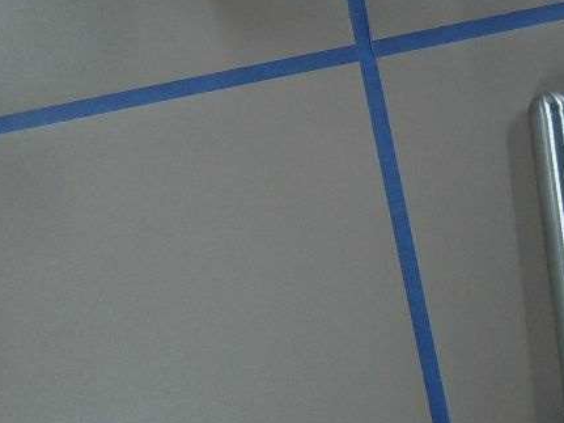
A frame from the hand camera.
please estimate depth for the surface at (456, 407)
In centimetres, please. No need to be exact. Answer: The camera is 35 centimetres from the surface at (456, 407).
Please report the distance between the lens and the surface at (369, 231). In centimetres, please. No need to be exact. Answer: The depth is 35 centimetres.
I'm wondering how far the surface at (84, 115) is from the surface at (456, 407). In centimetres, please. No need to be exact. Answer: approx 27 centimetres
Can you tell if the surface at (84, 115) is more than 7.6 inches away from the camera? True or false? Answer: true
